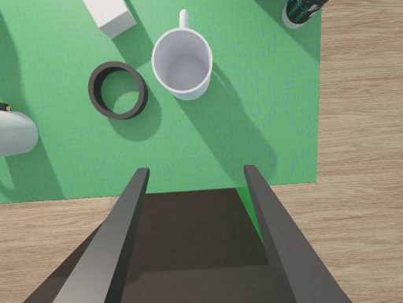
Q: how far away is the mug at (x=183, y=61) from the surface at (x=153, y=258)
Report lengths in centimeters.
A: About 62.2 centimeters
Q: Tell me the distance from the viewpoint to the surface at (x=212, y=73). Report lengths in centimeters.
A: About 31.9 centimeters
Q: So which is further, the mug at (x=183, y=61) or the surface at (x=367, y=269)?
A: The surface at (x=367, y=269)
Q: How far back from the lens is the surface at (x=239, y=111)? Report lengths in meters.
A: About 0.329 meters
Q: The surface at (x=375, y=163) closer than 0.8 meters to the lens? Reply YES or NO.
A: NO
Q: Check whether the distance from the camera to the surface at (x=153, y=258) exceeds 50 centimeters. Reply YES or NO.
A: YES
